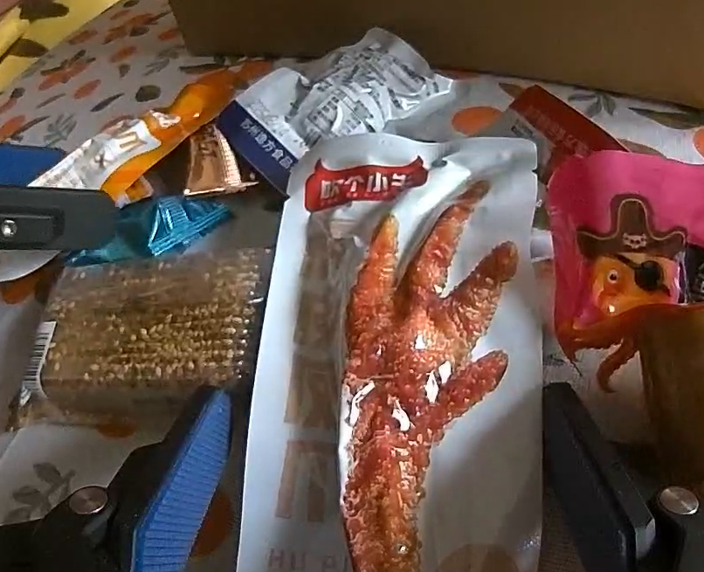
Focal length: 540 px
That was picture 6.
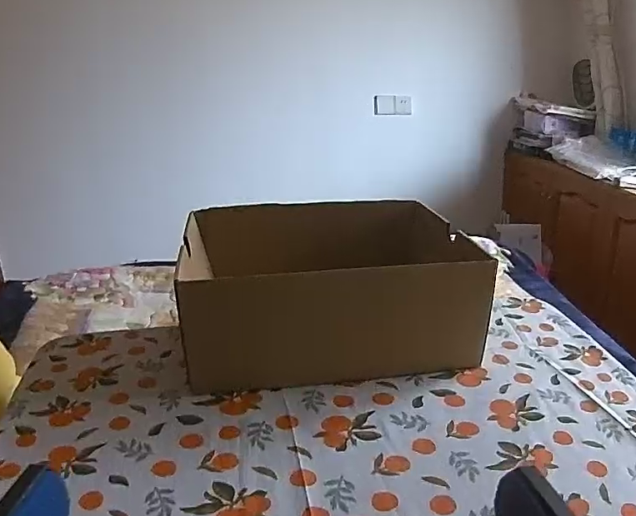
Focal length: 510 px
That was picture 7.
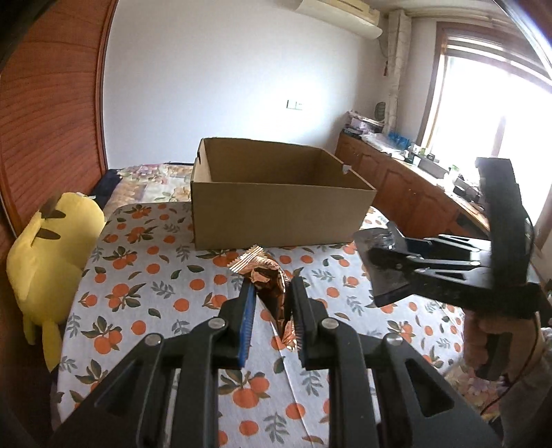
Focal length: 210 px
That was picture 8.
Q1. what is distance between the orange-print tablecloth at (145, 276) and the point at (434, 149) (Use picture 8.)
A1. 229.2cm

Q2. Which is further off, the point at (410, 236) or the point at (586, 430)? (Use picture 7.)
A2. the point at (410, 236)

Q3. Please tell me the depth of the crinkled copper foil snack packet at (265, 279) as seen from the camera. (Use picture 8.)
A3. 11.6cm

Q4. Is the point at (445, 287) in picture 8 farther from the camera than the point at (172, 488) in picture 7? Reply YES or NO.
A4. NO

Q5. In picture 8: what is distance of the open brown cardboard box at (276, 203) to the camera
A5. 30.6cm

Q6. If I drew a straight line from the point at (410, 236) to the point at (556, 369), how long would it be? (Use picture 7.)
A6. 27.5cm

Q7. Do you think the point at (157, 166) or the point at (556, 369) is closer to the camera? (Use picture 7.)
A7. the point at (556, 369)

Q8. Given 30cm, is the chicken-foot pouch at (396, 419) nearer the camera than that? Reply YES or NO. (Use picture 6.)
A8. YES

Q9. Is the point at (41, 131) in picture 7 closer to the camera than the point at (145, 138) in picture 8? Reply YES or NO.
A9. NO

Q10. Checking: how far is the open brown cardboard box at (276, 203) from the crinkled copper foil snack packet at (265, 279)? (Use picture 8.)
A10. 20.0cm

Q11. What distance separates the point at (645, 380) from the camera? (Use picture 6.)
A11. 10.0cm

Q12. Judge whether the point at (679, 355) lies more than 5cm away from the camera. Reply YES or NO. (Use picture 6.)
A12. YES

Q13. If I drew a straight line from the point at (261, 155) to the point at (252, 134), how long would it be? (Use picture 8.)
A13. 164.2cm

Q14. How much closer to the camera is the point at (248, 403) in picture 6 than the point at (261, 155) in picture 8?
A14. 36.6cm

